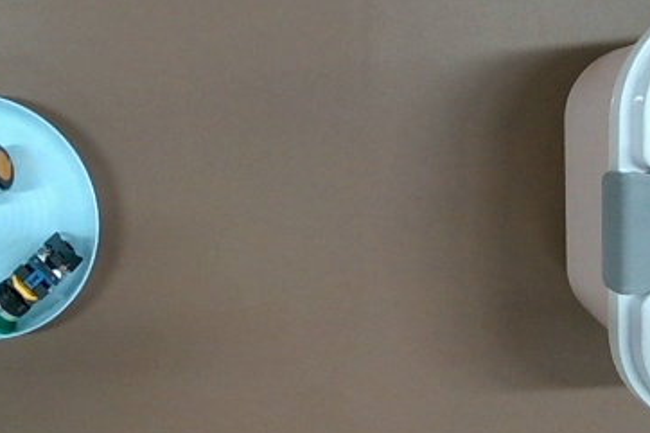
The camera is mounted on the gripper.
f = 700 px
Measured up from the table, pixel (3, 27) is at 0 millimetres.
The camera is 510 millimetres above the table.
